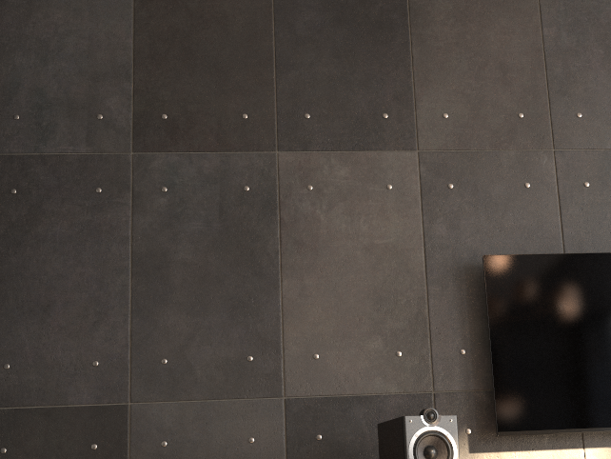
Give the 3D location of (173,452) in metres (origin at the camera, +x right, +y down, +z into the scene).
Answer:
(-0.50, 0.84, 3.14)

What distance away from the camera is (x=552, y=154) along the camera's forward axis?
11.7ft

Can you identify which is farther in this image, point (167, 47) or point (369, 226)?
point (167, 47)

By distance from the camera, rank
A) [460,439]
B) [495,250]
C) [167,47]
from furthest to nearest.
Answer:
[167,47] > [495,250] > [460,439]

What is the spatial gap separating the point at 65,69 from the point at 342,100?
1.14 meters

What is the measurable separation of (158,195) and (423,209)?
107cm

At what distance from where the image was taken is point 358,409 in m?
3.20

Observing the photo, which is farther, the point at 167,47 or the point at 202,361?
the point at 167,47

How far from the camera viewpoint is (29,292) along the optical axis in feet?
10.9

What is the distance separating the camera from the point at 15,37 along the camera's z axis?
368 cm

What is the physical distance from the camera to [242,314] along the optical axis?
10.9ft

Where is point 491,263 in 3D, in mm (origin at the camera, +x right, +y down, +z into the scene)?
(741, 132, 3316)

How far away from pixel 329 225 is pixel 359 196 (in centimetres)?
17

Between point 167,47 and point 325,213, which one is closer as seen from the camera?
point 325,213

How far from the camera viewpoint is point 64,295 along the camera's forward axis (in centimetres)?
333

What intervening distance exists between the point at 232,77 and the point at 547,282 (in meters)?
1.55

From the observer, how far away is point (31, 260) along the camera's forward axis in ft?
11.1

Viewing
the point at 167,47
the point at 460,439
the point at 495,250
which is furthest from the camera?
the point at 167,47

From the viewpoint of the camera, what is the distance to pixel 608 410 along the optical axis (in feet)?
10.3

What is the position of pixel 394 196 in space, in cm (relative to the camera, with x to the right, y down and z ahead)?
(37, -13, 349)

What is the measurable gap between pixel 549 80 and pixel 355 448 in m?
1.79

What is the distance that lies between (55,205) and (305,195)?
0.99 m

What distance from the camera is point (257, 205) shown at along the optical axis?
11.4 feet
